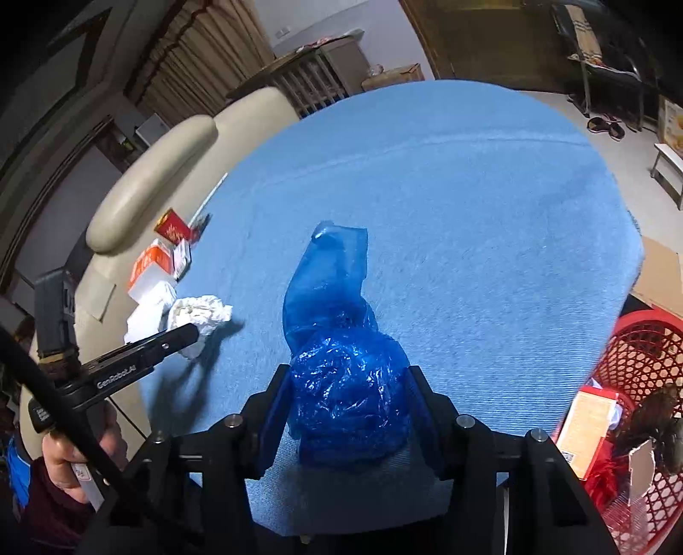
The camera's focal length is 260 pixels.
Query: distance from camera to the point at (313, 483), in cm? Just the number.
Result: 14
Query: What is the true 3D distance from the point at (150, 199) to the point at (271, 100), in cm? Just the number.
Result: 59
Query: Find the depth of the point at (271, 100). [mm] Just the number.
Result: 749
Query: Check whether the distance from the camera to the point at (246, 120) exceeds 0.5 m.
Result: yes
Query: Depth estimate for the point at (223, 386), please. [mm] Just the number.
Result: 229
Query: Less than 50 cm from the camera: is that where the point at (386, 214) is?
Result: yes
